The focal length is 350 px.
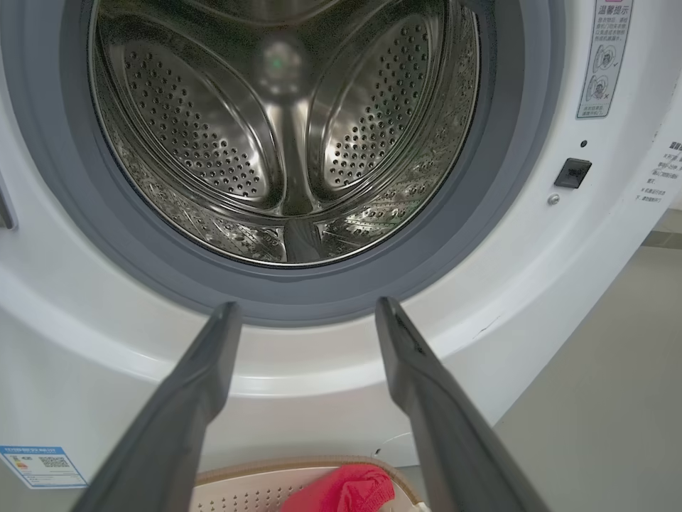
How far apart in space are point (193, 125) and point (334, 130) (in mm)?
224

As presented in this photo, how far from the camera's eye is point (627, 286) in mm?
1082

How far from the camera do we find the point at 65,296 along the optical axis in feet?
0.813

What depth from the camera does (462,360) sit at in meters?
0.355

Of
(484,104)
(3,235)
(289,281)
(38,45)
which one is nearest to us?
(38,45)

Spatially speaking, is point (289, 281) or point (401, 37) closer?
point (289, 281)

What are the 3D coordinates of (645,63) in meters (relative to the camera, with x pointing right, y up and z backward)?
(0.200, 0.126, -0.225)

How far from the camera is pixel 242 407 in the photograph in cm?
33.8

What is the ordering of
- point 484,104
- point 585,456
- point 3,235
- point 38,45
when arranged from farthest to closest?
point 585,456
point 484,104
point 3,235
point 38,45

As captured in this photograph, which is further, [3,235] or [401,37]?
[401,37]

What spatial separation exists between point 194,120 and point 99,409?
0.414 m

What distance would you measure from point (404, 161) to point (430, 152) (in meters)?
0.060

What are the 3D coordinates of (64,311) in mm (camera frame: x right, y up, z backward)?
(-216, -44, -254)

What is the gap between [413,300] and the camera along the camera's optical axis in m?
0.323

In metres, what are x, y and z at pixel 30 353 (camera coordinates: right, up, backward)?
(-0.244, -0.078, -0.251)

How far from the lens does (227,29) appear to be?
437 mm

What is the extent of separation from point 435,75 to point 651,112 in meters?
0.358

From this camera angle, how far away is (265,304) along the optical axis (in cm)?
29.8

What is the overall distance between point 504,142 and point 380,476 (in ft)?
1.095

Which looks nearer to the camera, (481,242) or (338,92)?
(481,242)

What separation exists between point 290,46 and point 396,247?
0.327m

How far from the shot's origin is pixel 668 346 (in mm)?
887

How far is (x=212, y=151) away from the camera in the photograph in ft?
1.815
